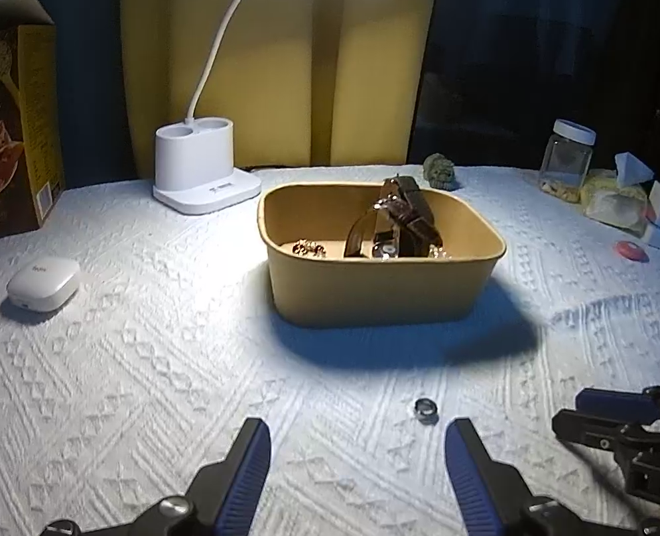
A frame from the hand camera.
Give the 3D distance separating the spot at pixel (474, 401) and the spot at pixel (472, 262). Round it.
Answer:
~8 centimetres
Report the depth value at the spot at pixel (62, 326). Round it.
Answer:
~24 centimetres
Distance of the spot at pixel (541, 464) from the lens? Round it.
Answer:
~18 centimetres
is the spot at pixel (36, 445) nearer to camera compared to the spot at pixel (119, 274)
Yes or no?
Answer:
yes
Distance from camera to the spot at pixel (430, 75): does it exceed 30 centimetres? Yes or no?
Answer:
yes
